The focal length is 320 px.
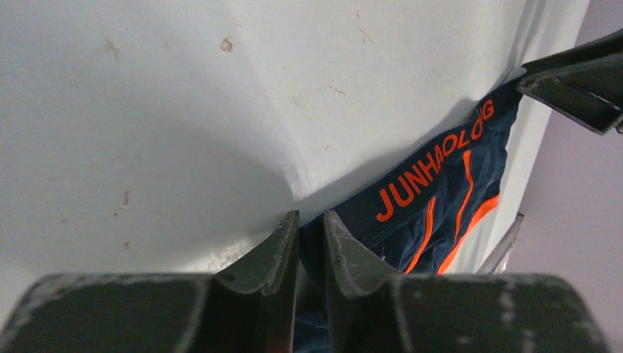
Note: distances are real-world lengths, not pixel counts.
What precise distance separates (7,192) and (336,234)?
89 millimetres

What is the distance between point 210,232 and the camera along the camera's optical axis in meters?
0.12

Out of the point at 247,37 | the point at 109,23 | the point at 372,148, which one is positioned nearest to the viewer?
the point at 109,23

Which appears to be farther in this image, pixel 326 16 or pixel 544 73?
pixel 544 73

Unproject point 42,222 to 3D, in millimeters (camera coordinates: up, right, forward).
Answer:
(-12, -72, 83)

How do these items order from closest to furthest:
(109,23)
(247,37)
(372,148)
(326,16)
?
(109,23) < (247,37) < (326,16) < (372,148)

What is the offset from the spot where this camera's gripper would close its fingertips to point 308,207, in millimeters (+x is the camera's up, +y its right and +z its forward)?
(4, -1, 11)

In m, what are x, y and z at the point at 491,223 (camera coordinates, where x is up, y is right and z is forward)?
(-0.074, 0.285, 0.503)

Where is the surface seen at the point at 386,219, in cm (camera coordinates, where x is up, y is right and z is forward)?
(-2.5, 4.4, 18.9)

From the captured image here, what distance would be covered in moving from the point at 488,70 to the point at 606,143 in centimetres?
46.7

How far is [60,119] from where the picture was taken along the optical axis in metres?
0.08

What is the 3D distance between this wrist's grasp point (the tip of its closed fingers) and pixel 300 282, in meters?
0.04

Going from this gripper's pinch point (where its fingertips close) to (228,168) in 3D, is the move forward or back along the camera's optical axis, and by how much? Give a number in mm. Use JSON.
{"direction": "back", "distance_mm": 31}

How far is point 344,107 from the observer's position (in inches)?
5.98

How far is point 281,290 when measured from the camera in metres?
0.08

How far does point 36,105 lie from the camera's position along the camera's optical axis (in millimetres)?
74

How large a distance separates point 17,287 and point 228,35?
0.09 metres

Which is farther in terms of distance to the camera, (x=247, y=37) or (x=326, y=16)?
(x=326, y=16)

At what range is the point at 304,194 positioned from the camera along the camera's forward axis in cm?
15.4

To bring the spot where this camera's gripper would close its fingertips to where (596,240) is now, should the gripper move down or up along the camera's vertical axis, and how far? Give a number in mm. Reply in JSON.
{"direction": "down", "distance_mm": 109}

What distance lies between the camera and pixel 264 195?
0.14 meters

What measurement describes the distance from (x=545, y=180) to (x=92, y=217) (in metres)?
0.78

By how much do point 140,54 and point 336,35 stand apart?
0.08 meters

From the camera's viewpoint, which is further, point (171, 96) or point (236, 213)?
point (236, 213)

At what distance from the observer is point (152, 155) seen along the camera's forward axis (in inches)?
3.80

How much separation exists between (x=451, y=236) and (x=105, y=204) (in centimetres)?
28.3

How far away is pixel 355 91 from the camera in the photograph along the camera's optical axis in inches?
6.07
